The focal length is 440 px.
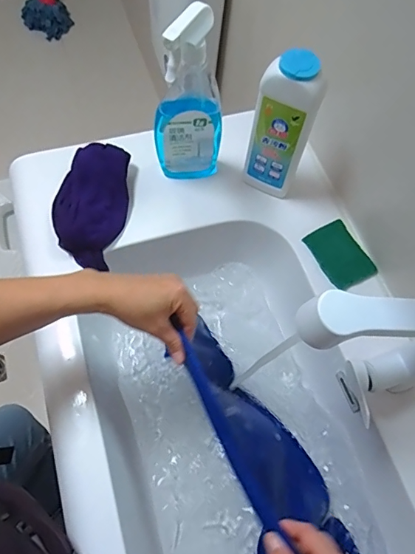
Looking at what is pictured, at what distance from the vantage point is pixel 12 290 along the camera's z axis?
1.357 feet

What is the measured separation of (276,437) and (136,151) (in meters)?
0.481

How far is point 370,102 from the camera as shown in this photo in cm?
76.3

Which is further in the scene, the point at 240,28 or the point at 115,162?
the point at 240,28

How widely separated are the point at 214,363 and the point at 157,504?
204 millimetres

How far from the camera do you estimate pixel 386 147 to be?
76.8 centimetres

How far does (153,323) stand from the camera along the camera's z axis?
0.469m

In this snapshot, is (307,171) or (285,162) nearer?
(285,162)

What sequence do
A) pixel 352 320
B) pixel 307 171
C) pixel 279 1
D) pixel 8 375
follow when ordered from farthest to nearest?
pixel 8 375 → pixel 279 1 → pixel 307 171 → pixel 352 320

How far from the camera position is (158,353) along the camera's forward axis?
696 millimetres

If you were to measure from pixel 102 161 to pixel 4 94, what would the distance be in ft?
5.727

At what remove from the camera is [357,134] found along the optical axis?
0.783 meters

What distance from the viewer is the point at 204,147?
0.643 meters

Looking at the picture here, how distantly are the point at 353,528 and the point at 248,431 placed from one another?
0.200 meters

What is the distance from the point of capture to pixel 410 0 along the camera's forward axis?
0.689 metres

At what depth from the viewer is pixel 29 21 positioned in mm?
1977

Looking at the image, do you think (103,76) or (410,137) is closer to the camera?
(410,137)

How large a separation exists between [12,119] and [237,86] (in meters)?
1.605

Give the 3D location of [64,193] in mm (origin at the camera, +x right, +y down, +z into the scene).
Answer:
(-209, -121, 638)

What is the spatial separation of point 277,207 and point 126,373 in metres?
0.343

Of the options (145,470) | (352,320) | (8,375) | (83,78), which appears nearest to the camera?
(352,320)

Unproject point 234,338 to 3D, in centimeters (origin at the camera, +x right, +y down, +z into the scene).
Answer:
(4.4, 10.0, 70.9)

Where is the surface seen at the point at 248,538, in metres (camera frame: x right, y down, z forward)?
(0.055, 0.351, 0.587)
